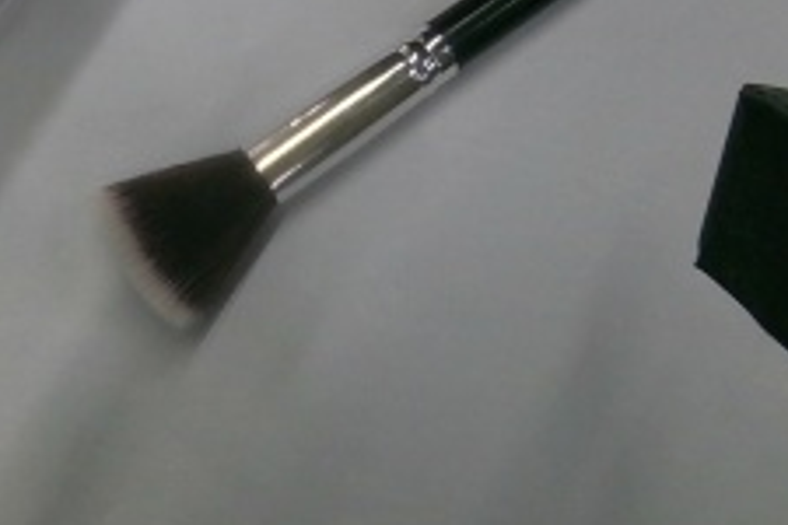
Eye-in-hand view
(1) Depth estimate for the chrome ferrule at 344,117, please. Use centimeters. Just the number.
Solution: 15.2
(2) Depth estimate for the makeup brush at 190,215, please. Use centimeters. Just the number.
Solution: 14.0
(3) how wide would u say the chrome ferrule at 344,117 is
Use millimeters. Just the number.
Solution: 11
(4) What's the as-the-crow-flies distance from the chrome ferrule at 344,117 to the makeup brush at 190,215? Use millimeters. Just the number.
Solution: 37
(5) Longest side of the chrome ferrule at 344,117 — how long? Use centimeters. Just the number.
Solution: 4.6
